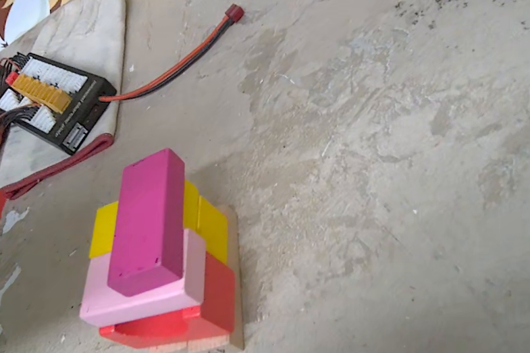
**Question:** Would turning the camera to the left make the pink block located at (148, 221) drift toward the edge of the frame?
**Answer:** no

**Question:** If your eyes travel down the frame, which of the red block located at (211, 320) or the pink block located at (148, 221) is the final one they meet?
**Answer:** the red block

